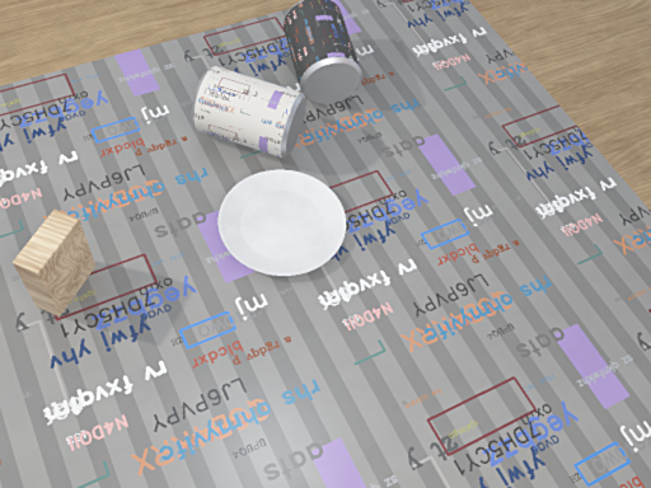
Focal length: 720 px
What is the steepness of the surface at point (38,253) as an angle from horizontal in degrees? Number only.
0

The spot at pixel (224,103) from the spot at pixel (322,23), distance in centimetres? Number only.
16.3

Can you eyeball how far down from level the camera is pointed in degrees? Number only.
57

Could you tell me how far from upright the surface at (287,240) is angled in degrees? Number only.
90

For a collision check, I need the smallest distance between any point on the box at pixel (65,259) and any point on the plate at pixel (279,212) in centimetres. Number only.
12.7

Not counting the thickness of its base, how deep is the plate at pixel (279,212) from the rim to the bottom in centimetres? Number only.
0.7

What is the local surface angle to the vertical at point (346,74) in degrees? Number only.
0

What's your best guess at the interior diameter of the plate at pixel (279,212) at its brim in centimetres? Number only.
13.2

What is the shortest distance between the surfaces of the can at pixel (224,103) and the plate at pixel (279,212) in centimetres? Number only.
1.4

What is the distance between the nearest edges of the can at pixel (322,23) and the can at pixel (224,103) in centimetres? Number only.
2.3

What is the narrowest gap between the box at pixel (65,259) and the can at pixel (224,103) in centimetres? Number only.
18.6

